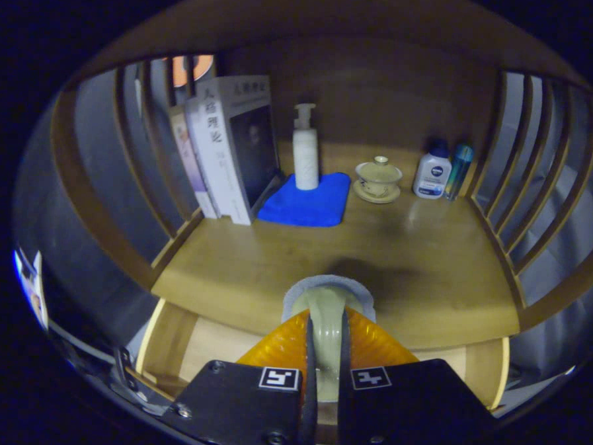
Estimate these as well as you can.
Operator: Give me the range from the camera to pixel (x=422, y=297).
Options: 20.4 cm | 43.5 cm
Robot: 20.4 cm
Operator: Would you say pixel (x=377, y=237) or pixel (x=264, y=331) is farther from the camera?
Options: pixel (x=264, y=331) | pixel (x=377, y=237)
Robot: pixel (x=377, y=237)
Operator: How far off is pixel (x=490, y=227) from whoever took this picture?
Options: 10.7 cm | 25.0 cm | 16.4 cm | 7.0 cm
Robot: 25.0 cm
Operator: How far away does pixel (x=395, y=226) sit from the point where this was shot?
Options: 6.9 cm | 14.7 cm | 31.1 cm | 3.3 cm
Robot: 31.1 cm
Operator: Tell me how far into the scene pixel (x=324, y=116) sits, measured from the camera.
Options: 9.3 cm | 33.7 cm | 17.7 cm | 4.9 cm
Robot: 33.7 cm
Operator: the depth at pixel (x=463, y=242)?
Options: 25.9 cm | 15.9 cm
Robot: 25.9 cm
